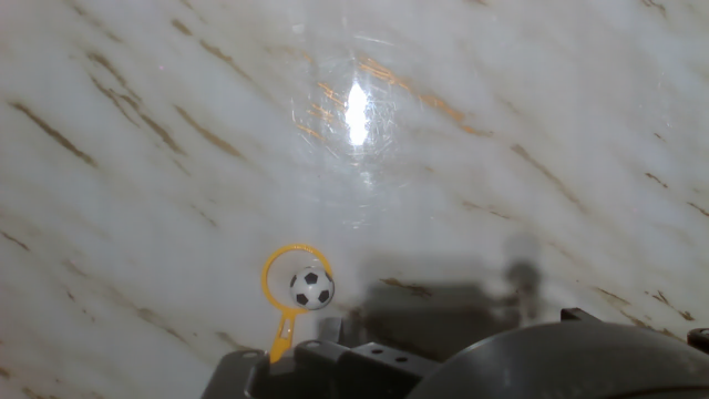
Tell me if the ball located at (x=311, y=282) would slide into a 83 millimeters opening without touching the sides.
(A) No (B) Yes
B

